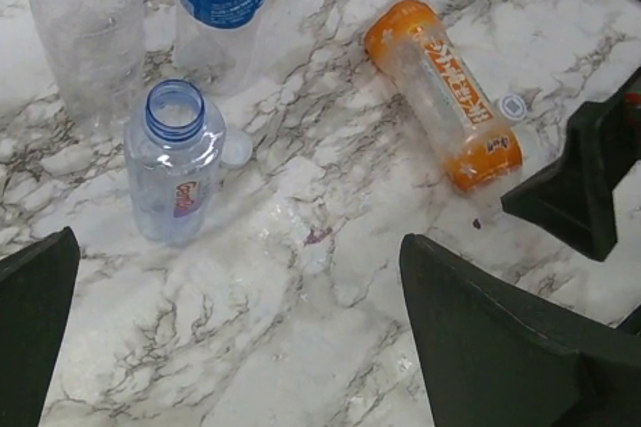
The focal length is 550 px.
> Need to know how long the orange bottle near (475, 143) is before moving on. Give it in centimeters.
17.2
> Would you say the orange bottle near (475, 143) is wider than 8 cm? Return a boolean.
False
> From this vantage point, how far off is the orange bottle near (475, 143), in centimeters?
43.7
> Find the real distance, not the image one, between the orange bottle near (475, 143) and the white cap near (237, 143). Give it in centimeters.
19.3
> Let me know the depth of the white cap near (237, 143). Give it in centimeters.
45.9
